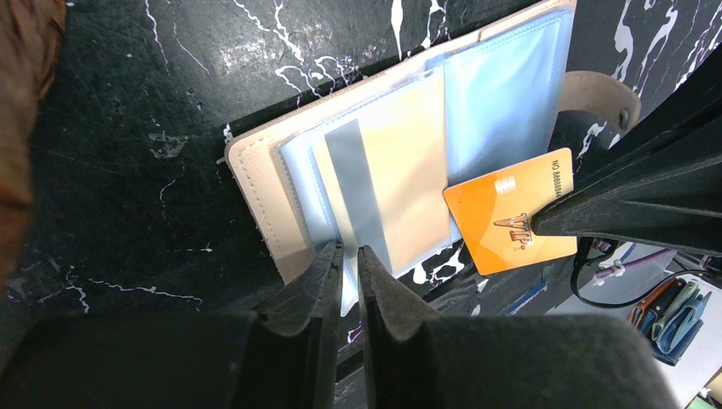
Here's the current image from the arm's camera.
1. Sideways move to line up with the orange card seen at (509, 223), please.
7.8 cm to the right.
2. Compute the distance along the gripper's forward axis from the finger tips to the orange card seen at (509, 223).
2.7 cm.
